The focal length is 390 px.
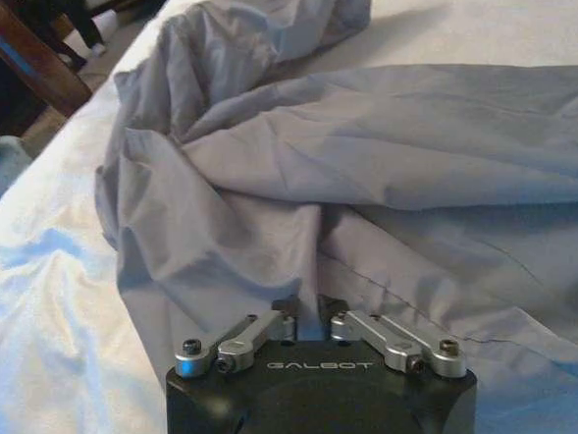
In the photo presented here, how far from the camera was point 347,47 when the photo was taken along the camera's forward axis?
464 millimetres

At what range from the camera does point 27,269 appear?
0.470m

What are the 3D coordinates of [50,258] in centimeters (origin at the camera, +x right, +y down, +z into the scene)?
(-29.1, 5.1, 46.6)

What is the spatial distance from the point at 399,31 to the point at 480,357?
1.297ft

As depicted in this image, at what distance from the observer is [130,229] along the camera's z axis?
31.5 cm

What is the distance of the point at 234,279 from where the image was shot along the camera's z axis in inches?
9.97

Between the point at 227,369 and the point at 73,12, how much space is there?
3.967 m

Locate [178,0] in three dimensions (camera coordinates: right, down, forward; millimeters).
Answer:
(-262, -513, 905)

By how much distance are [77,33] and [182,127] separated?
164.88 inches

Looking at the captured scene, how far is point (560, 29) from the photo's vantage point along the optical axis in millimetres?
336

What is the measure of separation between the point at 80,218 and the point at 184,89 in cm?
21.8

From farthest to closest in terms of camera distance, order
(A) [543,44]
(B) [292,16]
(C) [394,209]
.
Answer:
1. (B) [292,16]
2. (A) [543,44]
3. (C) [394,209]

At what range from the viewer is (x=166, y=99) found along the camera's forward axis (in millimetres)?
421

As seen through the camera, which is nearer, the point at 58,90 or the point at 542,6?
the point at 542,6

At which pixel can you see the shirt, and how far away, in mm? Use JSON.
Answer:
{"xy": [371, 176], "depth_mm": 250}

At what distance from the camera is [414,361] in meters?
0.123

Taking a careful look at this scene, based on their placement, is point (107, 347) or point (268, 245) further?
point (107, 347)

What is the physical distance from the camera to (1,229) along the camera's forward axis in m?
0.544
